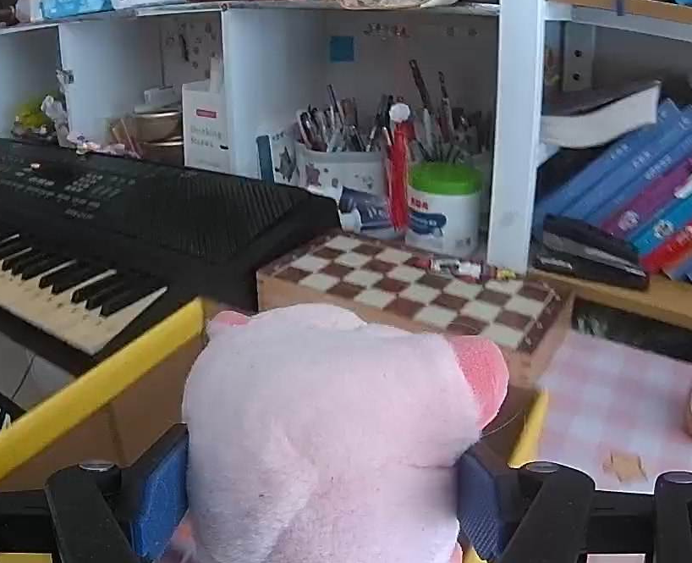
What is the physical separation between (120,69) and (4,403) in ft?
2.196

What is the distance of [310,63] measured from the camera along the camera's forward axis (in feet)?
3.088

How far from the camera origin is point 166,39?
1.142 m

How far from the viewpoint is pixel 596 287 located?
0.609 meters

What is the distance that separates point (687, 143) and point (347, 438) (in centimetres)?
59.7

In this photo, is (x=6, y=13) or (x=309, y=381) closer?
(x=309, y=381)

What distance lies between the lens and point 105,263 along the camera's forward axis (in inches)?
27.50

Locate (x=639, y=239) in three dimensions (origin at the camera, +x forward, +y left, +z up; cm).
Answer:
(62.1, -31.3, 4.5)

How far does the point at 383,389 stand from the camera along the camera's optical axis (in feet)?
0.374

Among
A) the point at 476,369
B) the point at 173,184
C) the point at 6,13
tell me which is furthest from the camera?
the point at 6,13

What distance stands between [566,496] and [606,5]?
1.756 ft

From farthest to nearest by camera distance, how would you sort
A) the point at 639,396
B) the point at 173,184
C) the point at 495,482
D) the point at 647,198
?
1. the point at 173,184
2. the point at 647,198
3. the point at 639,396
4. the point at 495,482

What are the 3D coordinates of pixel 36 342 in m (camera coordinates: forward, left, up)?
(0.602, 0.322, -0.063)

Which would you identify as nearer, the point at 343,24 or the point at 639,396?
the point at 639,396

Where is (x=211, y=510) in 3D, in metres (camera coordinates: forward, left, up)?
(0.111, 0.025, -0.043)

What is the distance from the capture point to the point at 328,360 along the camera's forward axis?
0.119m

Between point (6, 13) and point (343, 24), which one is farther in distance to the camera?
point (6, 13)

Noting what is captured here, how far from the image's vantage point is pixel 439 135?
81.7 centimetres

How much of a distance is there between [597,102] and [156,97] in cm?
80.5

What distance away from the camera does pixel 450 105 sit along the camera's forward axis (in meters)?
0.828

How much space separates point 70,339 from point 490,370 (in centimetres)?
53.5

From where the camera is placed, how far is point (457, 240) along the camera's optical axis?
0.728 metres
